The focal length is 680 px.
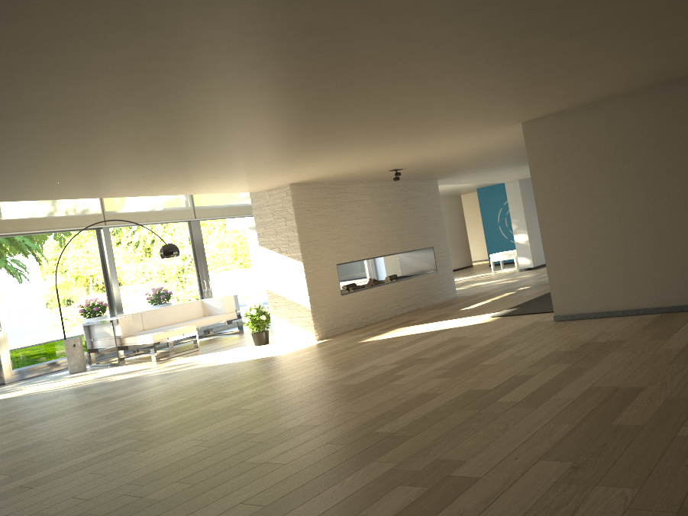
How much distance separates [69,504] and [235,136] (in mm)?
2680

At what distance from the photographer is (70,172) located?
16.9 feet

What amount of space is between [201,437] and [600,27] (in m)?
3.33

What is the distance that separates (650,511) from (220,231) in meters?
11.2

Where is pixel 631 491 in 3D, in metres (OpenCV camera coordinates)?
(0.99, 0.80, 2.36)

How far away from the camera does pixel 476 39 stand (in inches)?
138

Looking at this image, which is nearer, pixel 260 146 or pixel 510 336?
pixel 260 146

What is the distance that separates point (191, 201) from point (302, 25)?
972cm

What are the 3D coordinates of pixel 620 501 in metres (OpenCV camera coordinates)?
(0.93, 0.82, 2.29)

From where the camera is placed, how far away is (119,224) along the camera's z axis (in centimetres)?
1093

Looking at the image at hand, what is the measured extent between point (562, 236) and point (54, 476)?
4784 mm

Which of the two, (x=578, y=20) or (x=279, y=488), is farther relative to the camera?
(x=578, y=20)

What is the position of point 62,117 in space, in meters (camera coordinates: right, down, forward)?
(-1.51, -0.75, 3.60)

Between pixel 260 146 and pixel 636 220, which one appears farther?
pixel 636 220

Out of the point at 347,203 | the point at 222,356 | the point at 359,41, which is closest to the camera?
the point at 359,41

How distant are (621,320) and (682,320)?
1.89ft

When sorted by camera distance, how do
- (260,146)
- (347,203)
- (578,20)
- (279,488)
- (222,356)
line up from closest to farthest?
1. (279,488)
2. (578,20)
3. (260,146)
4. (222,356)
5. (347,203)

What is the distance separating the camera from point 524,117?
6.33 metres

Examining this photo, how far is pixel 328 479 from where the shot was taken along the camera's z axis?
300 cm

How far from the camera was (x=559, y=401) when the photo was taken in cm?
366

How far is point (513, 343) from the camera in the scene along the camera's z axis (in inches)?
227

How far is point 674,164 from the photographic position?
5836mm

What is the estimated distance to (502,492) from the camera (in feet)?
8.30
